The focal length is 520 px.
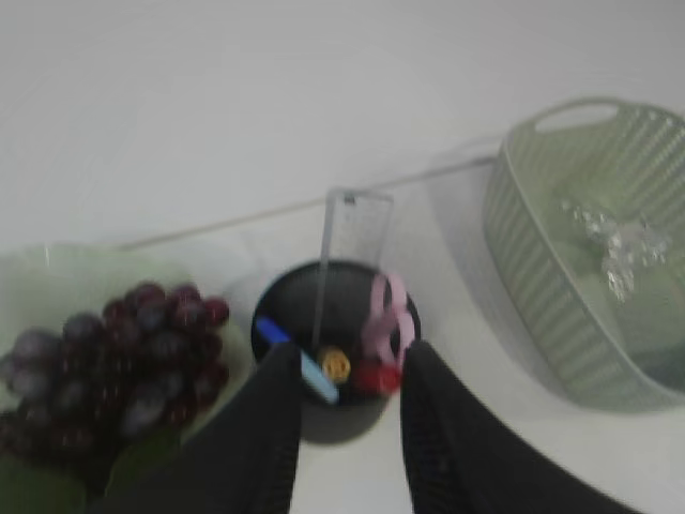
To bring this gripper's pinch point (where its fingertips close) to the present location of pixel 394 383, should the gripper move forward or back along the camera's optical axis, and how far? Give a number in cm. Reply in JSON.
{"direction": "forward", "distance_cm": 11.0}

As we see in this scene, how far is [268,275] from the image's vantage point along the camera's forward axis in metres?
0.382

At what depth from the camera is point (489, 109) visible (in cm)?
50.2

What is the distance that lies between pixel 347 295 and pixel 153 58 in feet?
1.139

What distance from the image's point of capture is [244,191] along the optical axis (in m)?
0.422

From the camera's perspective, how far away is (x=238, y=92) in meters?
0.485

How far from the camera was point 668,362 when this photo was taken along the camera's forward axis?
36.6 cm

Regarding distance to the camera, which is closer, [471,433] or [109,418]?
[471,433]

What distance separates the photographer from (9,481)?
0.789 feet

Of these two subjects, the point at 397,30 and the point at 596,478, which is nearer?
the point at 596,478

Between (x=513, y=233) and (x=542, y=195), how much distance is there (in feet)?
0.340

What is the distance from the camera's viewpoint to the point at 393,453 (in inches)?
12.67

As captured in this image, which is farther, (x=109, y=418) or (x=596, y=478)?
(x=596, y=478)

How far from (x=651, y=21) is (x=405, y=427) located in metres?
0.670

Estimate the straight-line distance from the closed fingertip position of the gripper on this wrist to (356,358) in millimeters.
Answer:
129

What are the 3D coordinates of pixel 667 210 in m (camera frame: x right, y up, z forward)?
(0.248, 0.022, 0.406)

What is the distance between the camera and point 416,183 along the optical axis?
1.455ft

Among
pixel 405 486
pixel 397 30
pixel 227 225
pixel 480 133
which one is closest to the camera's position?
pixel 405 486

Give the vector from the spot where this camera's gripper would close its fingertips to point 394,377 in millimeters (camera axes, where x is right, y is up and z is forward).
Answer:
(20, -29, 111)

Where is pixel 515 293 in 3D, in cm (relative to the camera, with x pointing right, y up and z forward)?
(11.9, -3.8, 36.6)

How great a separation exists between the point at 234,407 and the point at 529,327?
30.8 centimetres

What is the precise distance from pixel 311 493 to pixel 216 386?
0.092 meters

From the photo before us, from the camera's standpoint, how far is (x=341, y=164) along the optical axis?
44.7 cm

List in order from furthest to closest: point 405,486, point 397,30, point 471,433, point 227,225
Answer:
point 397,30, point 227,225, point 405,486, point 471,433

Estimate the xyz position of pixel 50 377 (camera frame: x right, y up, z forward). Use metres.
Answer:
(-0.139, -0.066, 0.253)

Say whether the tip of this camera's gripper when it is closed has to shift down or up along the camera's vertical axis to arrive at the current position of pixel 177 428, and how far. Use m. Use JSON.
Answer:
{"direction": "down", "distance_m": 0.065}

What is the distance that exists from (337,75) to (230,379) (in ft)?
1.084
